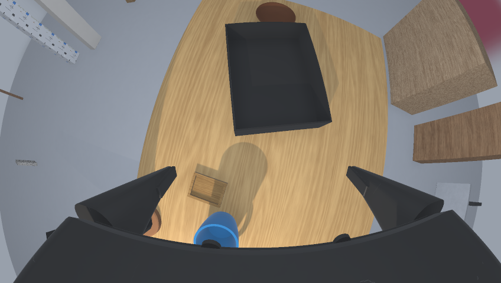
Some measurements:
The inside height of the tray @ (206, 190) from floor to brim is 0.9 cm.
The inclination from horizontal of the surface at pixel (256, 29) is 90 deg.
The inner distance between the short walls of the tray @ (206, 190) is 6.7 cm.
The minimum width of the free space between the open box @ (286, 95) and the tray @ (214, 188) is 10.7 cm.
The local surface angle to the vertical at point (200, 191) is 90 deg.
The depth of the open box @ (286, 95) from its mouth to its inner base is 6.7 cm.
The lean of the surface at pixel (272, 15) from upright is 88 deg.
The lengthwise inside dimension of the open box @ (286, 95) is 26.3 cm.
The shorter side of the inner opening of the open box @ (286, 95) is 20.1 cm.
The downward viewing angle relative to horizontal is 83 deg.
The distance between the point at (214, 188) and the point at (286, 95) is 28.0 cm.
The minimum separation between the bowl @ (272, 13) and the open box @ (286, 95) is 1.6 cm.
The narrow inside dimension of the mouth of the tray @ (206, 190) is 4.7 cm.
